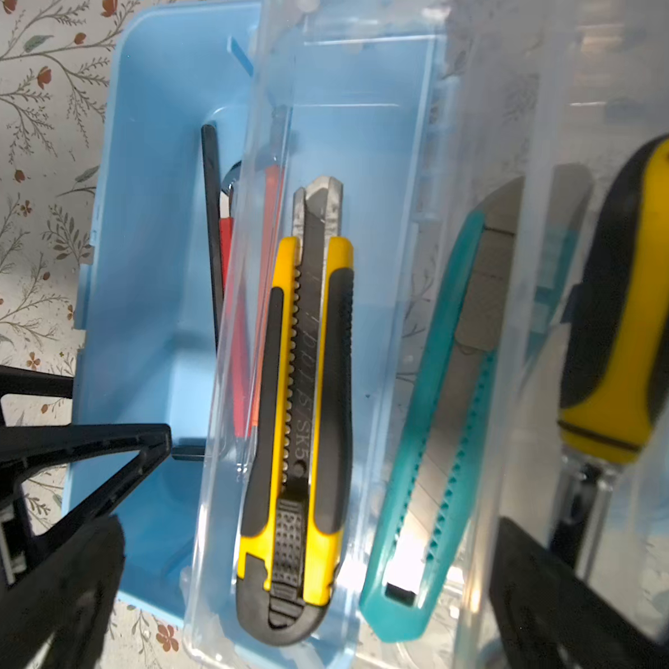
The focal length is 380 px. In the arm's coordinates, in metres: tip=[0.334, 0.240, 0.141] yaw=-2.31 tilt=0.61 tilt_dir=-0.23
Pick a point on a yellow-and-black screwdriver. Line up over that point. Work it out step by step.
Yellow-and-black screwdriver: at (642, 280)
Spot straight below the gripper: (335, 485)
Offset right in the picture ≈ 0.074 m
Offset up in the picture ≈ 0.058 m
Picture right, in the arm's axes = (cos(yaw), sin(yaw)) = (cos(-2.31), sin(-2.31)) = (-0.674, -0.739)
Picture up, in the arm's axes = (-sin(yaw), cos(yaw)) = (0.739, -0.674)
Move = offset right * picture right + offset up * picture up = 0.074 * (-0.674, -0.739) + 0.058 * (0.739, -0.674) = (-0.007, -0.094) m
Goal = tip + move = (0.334, 0.240) + (-0.007, -0.094) = (0.327, 0.146) m
Distance to move = sqrt((-0.007)^2 + (-0.094)^2) = 0.094 m
Lined up to begin with (within 0.02 m)? 0.094 >= 0.02, so no
